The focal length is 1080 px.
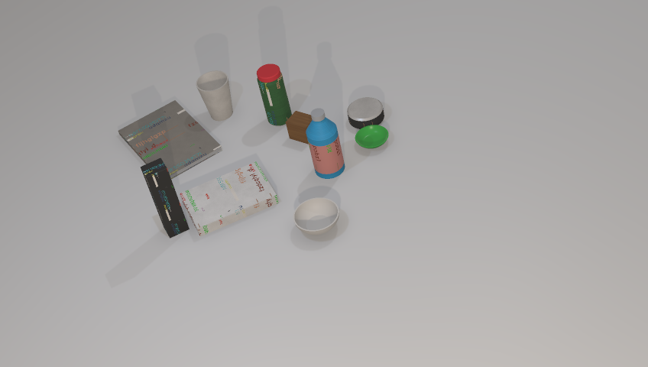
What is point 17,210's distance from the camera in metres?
2.53

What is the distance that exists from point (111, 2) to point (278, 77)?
2.766 feet

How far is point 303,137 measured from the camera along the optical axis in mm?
2519

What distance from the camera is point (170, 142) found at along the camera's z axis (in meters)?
2.60

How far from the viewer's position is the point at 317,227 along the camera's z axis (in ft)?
7.62

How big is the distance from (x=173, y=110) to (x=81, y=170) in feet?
0.89

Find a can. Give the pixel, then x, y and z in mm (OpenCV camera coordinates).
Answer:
(365,112), at (97, -165, 2521)

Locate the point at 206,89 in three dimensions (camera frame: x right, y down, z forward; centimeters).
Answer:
(-28.7, -22.9, 263.8)

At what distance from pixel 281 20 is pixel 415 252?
94.6cm

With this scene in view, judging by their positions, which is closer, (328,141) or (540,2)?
(328,141)

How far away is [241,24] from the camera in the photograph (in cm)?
292.5

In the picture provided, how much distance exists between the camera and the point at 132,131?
2650 millimetres

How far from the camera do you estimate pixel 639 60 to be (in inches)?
100.28

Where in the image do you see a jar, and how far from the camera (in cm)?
(273, 94), 252.0 cm

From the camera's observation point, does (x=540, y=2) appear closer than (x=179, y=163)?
No

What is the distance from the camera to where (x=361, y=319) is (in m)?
2.13

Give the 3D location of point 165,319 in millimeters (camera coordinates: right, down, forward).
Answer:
(-325, 278, 2212)

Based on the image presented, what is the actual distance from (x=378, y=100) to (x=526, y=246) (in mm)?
558

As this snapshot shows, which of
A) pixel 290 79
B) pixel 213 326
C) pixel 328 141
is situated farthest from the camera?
pixel 290 79
